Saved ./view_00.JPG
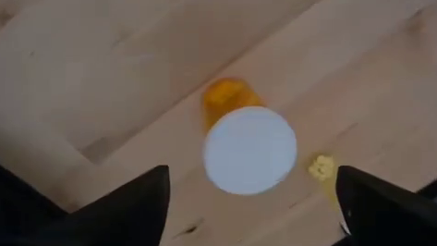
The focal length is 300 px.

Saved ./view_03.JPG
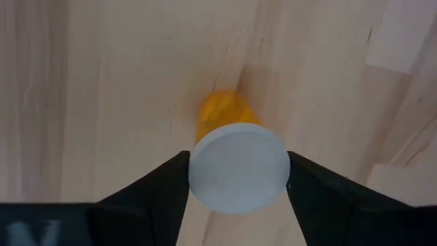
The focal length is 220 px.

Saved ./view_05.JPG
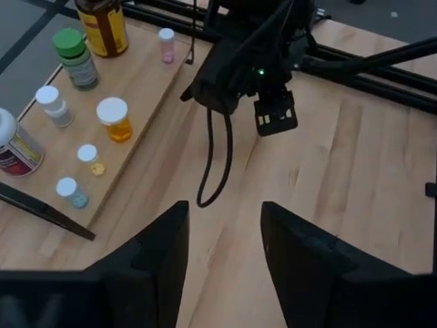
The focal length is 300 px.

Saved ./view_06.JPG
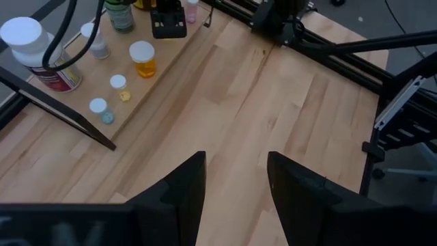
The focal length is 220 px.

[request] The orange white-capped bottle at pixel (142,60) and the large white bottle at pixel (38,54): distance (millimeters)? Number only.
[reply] 153
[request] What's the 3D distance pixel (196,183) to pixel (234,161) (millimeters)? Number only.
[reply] 409
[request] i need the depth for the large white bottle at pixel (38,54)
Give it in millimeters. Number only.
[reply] 331
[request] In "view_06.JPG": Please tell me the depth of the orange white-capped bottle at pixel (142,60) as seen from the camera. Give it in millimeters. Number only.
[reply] 407
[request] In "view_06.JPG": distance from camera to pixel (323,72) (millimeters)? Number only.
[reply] 618
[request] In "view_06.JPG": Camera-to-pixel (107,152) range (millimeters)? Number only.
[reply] 441
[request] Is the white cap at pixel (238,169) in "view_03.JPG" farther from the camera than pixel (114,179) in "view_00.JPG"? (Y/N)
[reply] N
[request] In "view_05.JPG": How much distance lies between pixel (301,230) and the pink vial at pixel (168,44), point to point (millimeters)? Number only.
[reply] 511
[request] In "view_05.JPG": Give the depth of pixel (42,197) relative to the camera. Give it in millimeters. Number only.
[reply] 427
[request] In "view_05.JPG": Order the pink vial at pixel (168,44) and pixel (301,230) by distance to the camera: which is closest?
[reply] pixel (301,230)
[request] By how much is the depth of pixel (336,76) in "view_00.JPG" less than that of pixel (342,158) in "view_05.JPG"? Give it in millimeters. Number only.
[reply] 356
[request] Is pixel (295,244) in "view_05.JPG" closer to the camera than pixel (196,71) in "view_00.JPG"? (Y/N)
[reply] Y
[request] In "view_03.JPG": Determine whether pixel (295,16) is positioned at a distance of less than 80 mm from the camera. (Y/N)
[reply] N
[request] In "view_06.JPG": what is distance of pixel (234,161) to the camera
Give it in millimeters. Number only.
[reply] 482
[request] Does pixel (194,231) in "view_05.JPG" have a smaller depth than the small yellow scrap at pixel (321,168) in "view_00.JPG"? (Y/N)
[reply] N
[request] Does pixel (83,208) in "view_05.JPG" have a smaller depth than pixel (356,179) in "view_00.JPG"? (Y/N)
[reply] N
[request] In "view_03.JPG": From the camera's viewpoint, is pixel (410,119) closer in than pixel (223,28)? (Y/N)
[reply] N
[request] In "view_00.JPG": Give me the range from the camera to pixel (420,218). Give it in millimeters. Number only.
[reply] 65
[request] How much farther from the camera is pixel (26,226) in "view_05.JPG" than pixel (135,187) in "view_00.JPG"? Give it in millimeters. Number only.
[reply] 360
